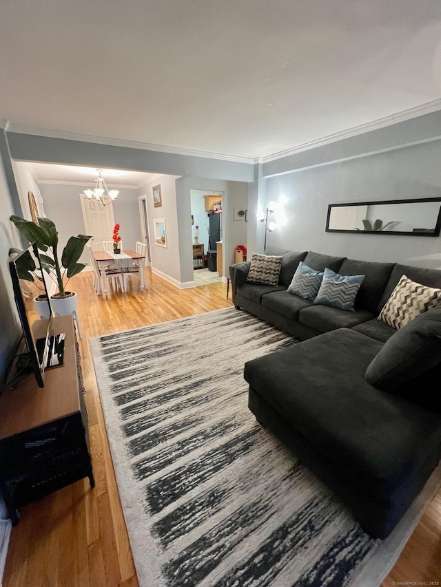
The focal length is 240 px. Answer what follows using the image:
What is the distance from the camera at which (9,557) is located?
109cm

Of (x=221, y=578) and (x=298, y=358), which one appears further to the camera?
(x=298, y=358)

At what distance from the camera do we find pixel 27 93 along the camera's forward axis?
197 cm

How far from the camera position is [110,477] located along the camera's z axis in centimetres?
145

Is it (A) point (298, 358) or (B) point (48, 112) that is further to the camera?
(B) point (48, 112)

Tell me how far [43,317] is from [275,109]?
3325mm

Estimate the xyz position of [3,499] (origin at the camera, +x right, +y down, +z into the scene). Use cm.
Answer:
(-105, 99, 117)

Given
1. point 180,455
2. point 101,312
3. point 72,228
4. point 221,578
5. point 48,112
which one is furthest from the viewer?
point 72,228

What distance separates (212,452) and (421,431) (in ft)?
3.79

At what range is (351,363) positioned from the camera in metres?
1.67

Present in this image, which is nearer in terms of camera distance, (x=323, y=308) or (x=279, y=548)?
(x=279, y=548)

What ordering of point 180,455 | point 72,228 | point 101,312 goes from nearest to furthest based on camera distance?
point 180,455, point 101,312, point 72,228

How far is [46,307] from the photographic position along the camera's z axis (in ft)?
9.20

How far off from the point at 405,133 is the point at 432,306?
5.84ft

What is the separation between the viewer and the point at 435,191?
245 cm

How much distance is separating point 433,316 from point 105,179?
6.91 m

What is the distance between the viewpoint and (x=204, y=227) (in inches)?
321

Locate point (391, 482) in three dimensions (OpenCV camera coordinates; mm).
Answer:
(703, 779, 1001)

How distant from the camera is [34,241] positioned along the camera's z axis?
230cm

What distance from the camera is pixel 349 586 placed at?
3.27ft

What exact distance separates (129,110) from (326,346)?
277 cm

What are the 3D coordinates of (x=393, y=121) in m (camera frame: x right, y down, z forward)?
(1.78, -1.78, 2.50)

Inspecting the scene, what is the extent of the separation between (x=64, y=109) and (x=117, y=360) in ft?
8.21
